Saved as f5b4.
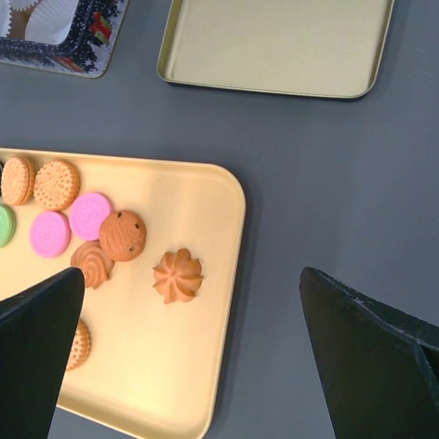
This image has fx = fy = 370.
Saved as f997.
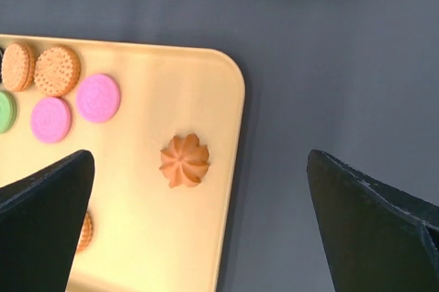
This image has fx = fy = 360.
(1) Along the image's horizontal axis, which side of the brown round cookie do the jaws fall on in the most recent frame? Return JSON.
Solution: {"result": "right"}
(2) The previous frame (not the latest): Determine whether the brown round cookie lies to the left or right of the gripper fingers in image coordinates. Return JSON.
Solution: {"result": "left"}
